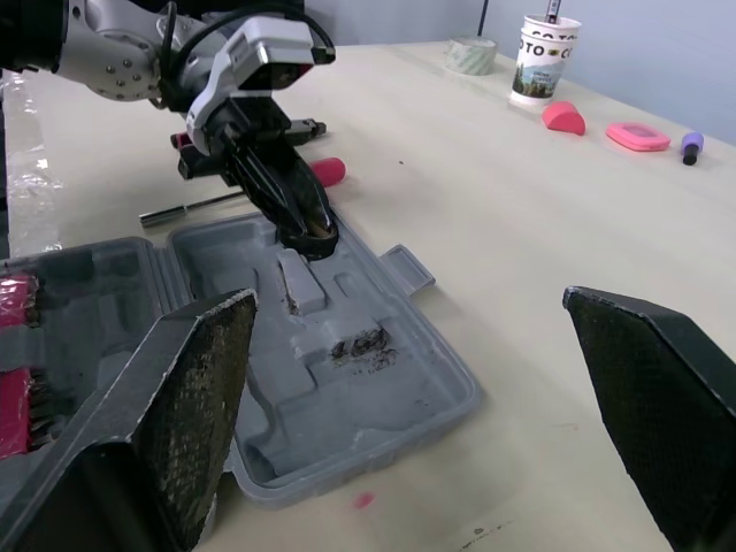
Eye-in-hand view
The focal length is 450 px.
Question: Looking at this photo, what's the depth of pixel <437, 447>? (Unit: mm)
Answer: The depth is 210 mm.

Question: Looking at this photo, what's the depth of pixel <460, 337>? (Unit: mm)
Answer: The depth is 264 mm.

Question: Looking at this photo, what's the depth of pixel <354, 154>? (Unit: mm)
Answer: The depth is 446 mm.

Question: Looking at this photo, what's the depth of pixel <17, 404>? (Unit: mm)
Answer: The depth is 199 mm.

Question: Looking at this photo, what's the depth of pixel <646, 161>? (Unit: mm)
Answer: The depth is 492 mm.

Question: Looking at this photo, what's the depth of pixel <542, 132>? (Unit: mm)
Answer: The depth is 528 mm.

